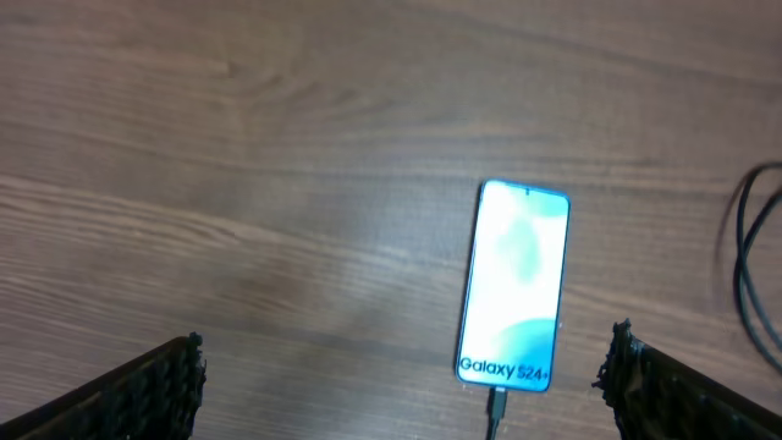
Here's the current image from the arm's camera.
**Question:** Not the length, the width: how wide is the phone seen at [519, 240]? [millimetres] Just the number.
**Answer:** 75

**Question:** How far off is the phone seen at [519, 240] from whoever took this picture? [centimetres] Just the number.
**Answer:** 31.7

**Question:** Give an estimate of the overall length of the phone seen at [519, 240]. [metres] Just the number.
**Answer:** 0.158

